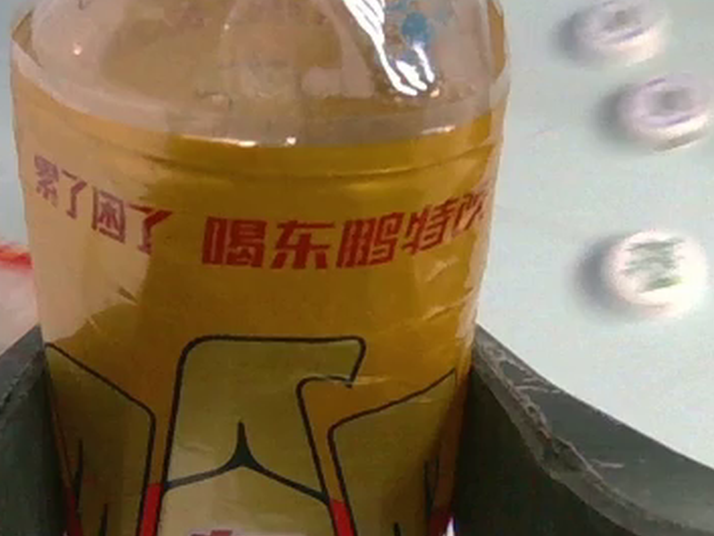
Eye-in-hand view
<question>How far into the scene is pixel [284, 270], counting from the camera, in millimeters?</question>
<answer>89 millimeters</answer>
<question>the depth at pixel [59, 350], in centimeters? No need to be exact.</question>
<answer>11 centimeters</answer>
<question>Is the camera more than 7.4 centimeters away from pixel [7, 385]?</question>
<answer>yes</answer>
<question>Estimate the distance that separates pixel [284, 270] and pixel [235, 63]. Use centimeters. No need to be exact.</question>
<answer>2 centimeters</answer>
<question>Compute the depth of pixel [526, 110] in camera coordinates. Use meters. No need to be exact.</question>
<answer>0.37 meters</answer>
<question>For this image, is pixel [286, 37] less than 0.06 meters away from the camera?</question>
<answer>no</answer>
